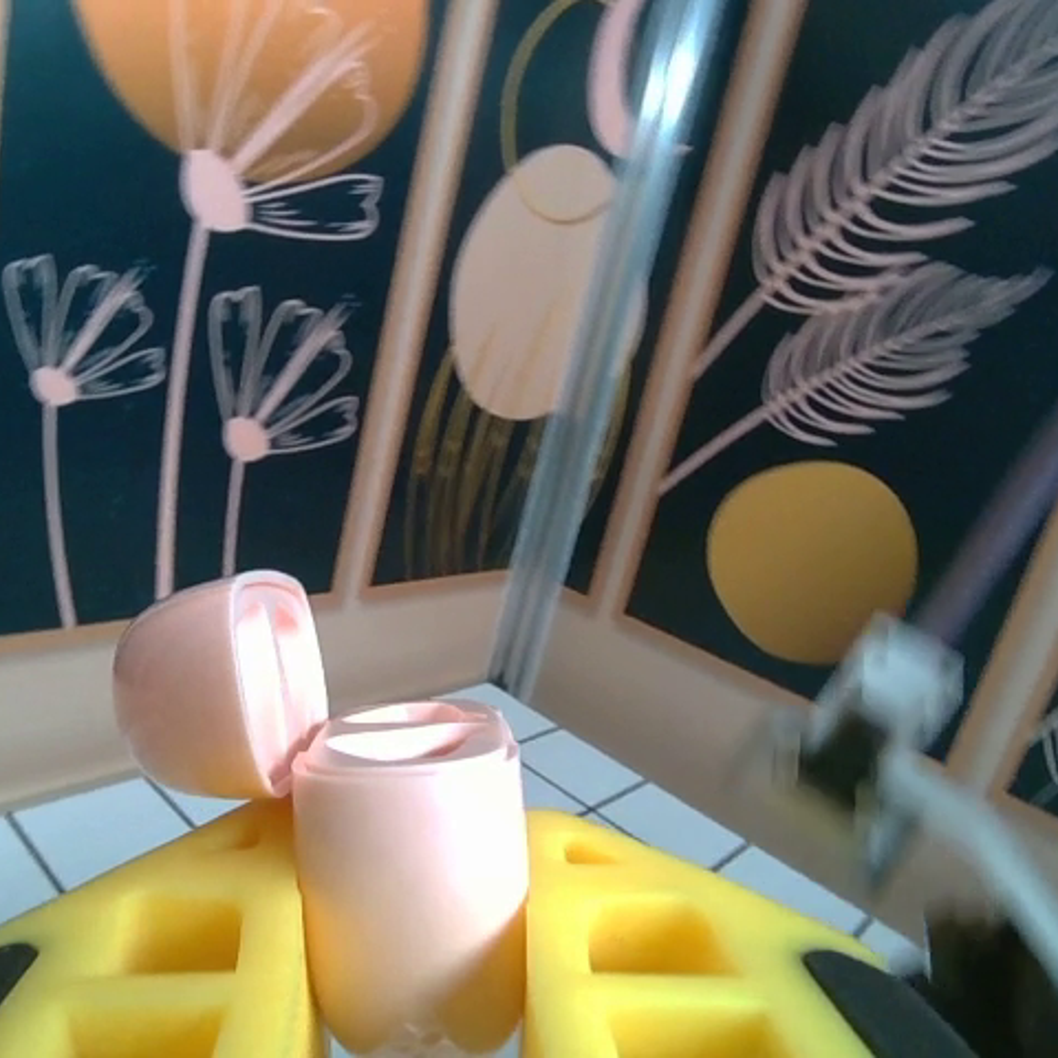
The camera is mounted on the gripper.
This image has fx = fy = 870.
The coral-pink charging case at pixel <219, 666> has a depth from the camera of 7.3 cm.
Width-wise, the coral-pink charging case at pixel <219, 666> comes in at 2.0 cm.
